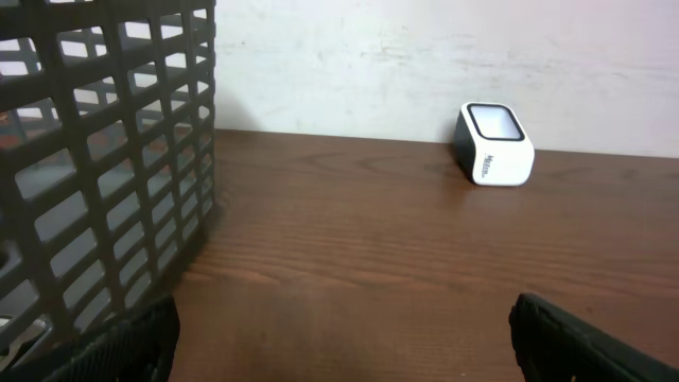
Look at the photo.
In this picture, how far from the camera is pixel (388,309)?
Roughly 0.302 m

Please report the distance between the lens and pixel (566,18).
Roughly 0.523 m

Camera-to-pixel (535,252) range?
Roughly 0.378 m

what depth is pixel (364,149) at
Roughly 0.576 m

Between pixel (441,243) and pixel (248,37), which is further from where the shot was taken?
Pixel (248,37)

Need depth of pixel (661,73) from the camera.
Roughly 0.571 m

